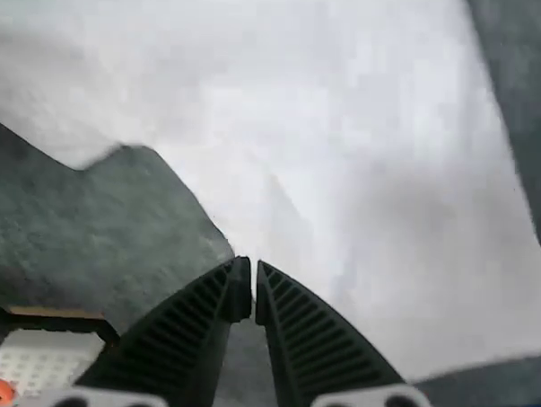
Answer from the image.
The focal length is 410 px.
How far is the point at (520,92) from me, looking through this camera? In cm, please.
around 17.9 cm
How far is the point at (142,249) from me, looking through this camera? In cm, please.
around 22.2 cm
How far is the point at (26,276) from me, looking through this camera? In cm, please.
around 23.1 cm
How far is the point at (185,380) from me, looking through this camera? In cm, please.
around 8.3 cm
